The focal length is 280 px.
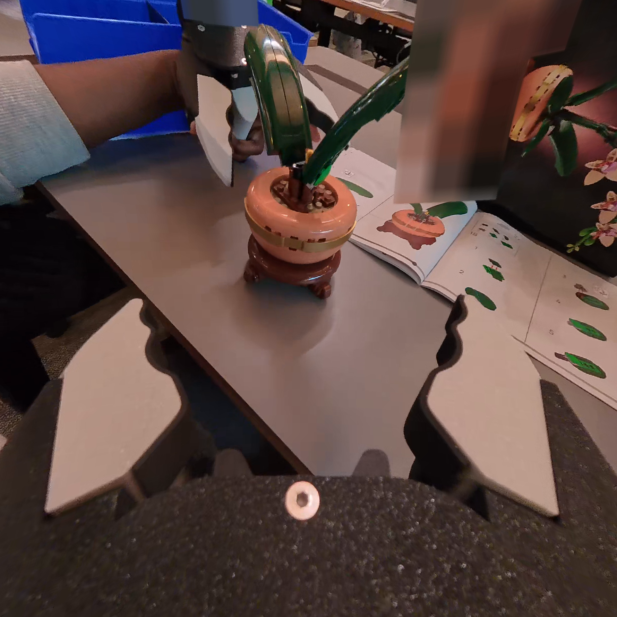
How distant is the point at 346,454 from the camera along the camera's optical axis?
0.555ft

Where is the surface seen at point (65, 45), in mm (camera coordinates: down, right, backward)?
(-228, -211, -237)

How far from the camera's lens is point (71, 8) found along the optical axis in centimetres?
34.4

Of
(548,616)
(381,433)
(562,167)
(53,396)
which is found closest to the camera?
(548,616)

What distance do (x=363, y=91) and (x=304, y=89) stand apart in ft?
1.387

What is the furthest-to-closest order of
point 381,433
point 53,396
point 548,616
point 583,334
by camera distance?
point 583,334 > point 381,433 > point 53,396 > point 548,616

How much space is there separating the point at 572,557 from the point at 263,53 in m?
0.239

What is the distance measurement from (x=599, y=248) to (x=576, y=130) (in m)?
0.129

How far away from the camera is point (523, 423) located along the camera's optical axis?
0.222ft

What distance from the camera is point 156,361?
86mm

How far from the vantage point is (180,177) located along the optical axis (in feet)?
0.992

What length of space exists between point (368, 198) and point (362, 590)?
353mm

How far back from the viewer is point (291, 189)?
0.611 feet

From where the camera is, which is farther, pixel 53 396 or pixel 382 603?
pixel 53 396

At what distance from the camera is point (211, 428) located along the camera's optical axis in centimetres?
18.7

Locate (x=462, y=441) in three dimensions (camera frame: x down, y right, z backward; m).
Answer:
(0.030, 0.034, -0.063)

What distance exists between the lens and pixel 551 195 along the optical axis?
12.38 inches

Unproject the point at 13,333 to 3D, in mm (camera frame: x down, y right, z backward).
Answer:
(21, -251, -232)

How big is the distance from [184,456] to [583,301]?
0.386 m

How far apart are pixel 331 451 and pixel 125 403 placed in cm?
13.1

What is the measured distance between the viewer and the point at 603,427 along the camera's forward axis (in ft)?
0.690

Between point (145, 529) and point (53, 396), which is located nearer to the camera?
point (145, 529)

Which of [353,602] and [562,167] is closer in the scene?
[353,602]
